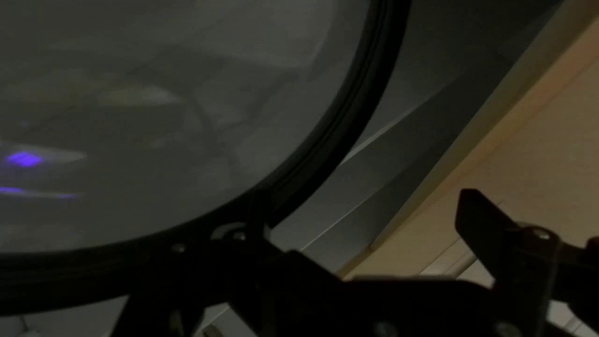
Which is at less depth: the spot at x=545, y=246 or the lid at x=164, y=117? Closer: the spot at x=545, y=246
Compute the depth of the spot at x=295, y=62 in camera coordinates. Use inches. Close to 14.5 in.
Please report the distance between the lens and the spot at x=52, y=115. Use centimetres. It's 34.5 cm away.
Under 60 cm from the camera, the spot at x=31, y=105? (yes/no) yes
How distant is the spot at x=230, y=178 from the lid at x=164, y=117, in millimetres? I get 94 mm.
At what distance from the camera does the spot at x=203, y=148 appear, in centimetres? 33.3 cm from the camera.
